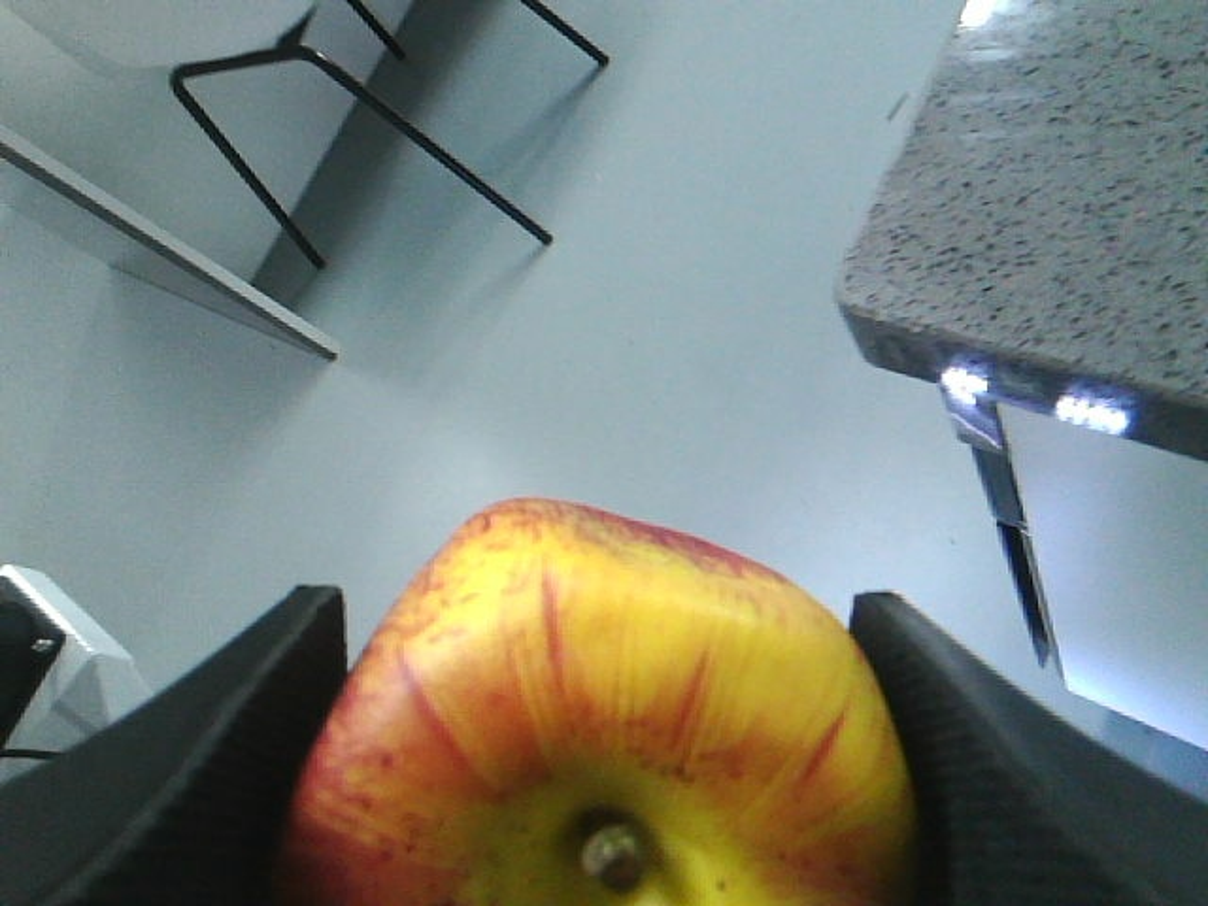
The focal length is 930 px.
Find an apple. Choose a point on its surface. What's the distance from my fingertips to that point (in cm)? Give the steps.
Where the fingertips would meet: at (604, 654), depth: about 12.0 cm
Apple: at (597, 708), depth: about 8.5 cm
Forward = object depth - fingertip depth = 8.5 - 12.0 = -3.5 cm
Right of the fingertips: about -0.1 cm
Down from the fingertips: about -0.4 cm
Straight-line distance = sqrt(forward^2 + right^2 + down^2) = sqrt((-3.5)^2 + (-0.1)^2 + (-0.4)^2) = 3.5 cm
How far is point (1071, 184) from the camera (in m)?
0.252
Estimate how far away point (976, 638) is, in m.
1.014
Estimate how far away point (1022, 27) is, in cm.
27.9
